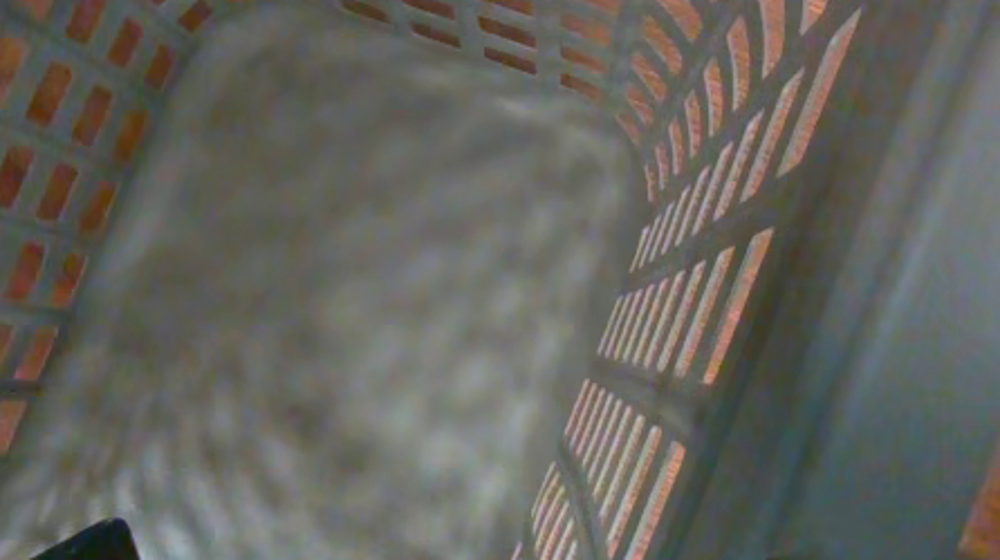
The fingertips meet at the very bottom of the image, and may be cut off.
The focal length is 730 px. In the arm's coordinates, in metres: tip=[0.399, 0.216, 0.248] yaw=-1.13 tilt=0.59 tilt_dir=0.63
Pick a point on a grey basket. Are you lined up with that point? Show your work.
Grey basket: at (909, 48)
Going straight down, the gripper lands at: (563, 445)
Error right in the image ≈ 0.047 m
Error up in the image ≈ 0.059 m
Image right, in the arm's axes = (cos(yaw), sin(yaw)) = (cos(-1.13), sin(-1.13)) = (0.427, -0.904)
Image up, in the arm's axes = (-sin(yaw), cos(yaw)) = (0.904, 0.427)
Move = error right · image right + error up · image up = 0.047 · (0.427, -0.904) + 0.059 · (0.904, 0.427) = (0.073, -0.017) m
New position = tip + move = (0.399, 0.216) + (0.073, -0.017) = (0.472, 0.199) m
Length of the move = √(0.073² + (-0.017)²) = 0.075 m
Lined up (within 0.02 m)? 0.075 ≥ 0.02, so no
